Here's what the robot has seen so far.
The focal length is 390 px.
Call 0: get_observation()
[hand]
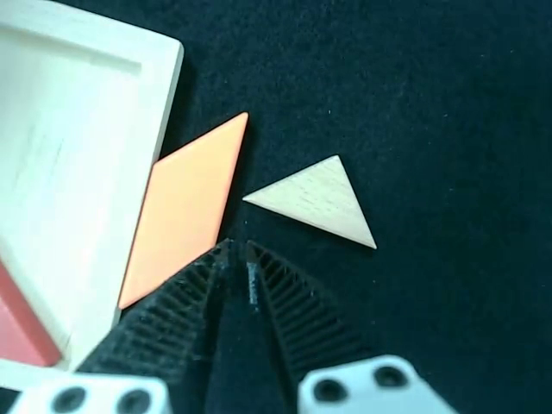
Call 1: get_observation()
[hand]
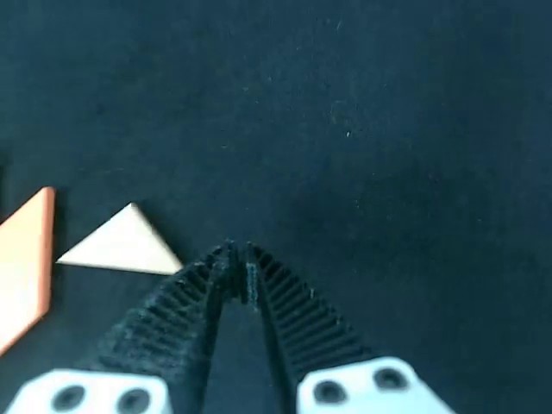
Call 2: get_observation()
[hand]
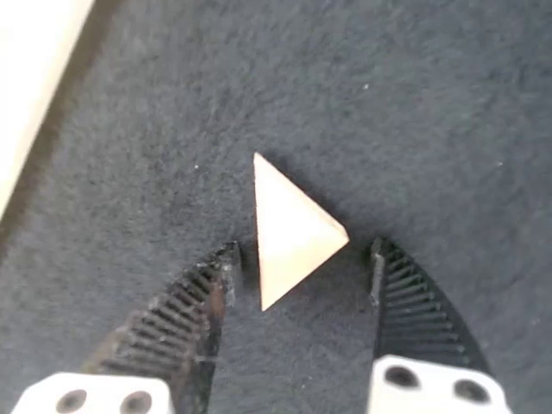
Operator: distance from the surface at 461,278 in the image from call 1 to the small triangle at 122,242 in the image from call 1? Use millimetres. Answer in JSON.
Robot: {"answer_mm": 145}
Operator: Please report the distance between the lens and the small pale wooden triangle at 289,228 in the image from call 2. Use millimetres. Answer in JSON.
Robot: {"answer_mm": 107}
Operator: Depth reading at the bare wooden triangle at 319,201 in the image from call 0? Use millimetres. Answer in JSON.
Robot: {"answer_mm": 131}
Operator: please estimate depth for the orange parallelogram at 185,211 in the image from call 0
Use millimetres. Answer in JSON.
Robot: {"answer_mm": 127}
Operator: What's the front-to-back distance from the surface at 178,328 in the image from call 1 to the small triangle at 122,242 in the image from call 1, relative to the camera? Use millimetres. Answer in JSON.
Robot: {"answer_mm": 61}
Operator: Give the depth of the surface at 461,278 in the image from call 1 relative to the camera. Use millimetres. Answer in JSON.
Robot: {"answer_mm": 175}
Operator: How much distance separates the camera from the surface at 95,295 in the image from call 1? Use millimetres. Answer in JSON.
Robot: {"answer_mm": 159}
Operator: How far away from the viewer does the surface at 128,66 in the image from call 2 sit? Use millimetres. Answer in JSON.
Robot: {"answer_mm": 94}
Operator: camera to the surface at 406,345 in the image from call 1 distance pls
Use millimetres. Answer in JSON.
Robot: {"answer_mm": 173}
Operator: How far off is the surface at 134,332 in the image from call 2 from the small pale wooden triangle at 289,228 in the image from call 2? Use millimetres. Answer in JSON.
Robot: {"answer_mm": 46}
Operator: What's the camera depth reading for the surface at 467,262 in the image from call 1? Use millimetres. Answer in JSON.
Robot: {"answer_mm": 176}
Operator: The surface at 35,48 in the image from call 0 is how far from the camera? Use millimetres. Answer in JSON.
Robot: {"answer_mm": 124}
